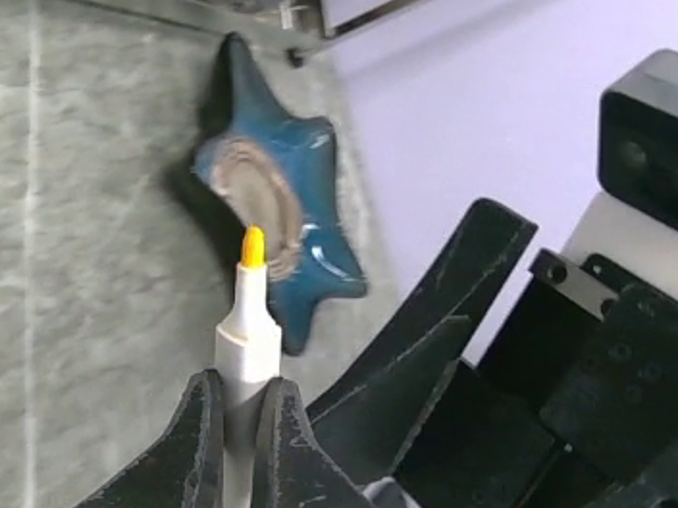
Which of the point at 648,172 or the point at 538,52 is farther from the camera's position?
the point at 538,52

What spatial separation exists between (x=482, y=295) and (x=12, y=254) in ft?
0.75

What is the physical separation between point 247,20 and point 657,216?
0.41 meters

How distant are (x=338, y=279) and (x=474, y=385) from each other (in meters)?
0.34

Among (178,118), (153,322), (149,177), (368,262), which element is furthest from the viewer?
(368,262)

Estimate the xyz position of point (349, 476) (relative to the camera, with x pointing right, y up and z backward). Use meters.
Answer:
(0.003, -0.071, -0.238)

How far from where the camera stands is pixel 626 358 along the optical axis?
21.7 centimetres

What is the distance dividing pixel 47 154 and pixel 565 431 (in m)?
0.29

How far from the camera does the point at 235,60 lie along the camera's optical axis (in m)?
0.50

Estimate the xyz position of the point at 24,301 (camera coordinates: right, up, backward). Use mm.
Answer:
(-149, -22, -346)

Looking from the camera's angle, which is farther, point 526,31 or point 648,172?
point 526,31

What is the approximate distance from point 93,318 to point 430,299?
217 mm

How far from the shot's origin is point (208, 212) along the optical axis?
0.47 metres

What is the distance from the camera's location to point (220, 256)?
499 millimetres

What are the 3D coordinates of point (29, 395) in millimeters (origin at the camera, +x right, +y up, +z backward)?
(-143, -65, -335)

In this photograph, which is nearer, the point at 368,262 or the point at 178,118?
the point at 178,118

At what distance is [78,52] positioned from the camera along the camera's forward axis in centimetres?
42.5

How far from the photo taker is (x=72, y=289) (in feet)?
1.23

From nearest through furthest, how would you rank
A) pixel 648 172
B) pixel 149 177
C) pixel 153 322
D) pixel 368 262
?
pixel 648 172, pixel 153 322, pixel 149 177, pixel 368 262

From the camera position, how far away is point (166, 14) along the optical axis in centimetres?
49.6

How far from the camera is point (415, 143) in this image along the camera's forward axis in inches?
31.11

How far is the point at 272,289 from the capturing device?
0.52m

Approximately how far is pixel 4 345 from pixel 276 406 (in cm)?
25.4
